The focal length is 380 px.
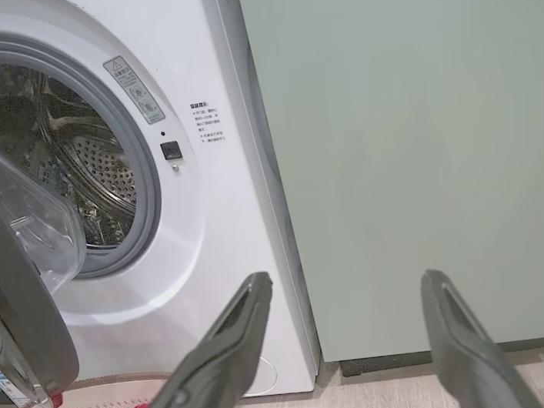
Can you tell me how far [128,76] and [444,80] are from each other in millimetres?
384

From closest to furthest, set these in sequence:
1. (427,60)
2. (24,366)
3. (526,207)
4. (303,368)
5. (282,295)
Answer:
(24,366) → (427,60) → (526,207) → (282,295) → (303,368)

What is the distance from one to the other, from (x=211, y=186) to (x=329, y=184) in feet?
0.515

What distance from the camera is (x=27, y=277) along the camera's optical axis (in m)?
0.353

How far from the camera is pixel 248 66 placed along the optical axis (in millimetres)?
495

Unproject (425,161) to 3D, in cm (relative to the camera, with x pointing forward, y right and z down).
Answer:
(48.4, 20.3, -5.8)

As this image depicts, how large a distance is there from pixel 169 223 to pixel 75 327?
0.271 m

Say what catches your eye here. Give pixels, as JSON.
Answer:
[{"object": "steel drum", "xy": [60, 154]}]

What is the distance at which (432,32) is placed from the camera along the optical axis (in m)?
0.431

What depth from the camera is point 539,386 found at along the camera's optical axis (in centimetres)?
55.9

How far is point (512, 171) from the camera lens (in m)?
0.469

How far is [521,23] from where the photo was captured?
0.409 metres

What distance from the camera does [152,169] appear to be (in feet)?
1.851

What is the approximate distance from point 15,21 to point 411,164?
0.507 m

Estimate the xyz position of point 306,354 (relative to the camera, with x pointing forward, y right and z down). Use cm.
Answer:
(64.4, 5.9, 26.7)

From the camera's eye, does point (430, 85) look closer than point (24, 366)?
No

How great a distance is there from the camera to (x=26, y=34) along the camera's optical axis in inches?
20.56
